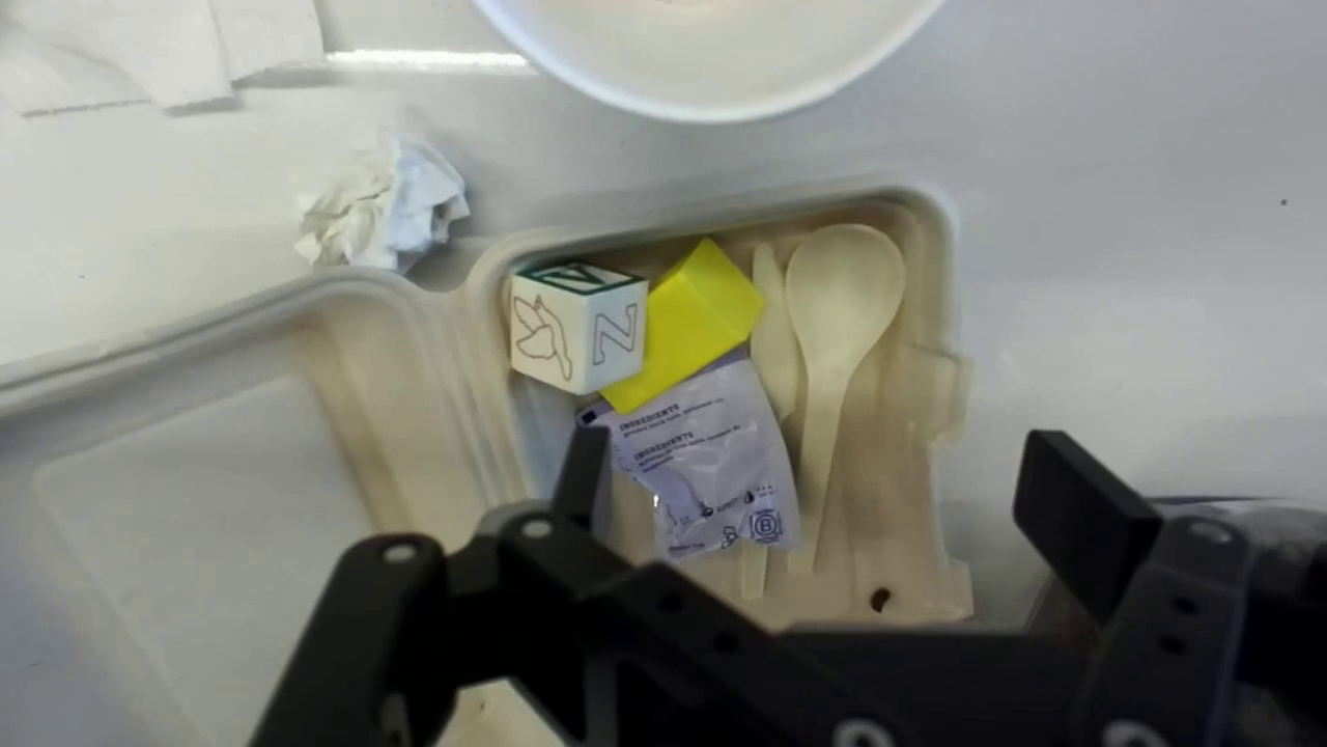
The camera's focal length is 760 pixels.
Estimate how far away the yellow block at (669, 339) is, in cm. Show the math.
True size ≈ 6.1 cm
Edges: (604, 399), (741, 274)
Apparent size = √((741 − 604)² + (399 − 274)²) = 185 px
Distance from the camera = focal length × true size ÷ apparent size = 760 × 6.1 ÷ 185 = 25.1 cm
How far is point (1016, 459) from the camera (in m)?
0.289
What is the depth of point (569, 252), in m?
0.240
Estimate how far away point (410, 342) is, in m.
0.238
